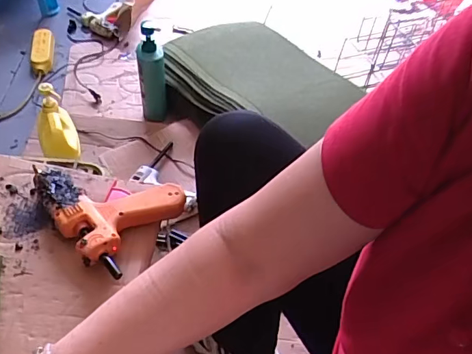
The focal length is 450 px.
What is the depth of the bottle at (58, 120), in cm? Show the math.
Endpoints: (49, 83), (62, 160)
Actual size ≈ 15.7 cm
Size in pixels = √((62 − 49)² + (160 − 83)²) = 78 px
Distance from the camera = focal length × actual size ÷ size in pixels = 450 × 15.7 ÷ 78 = 90.6 cm
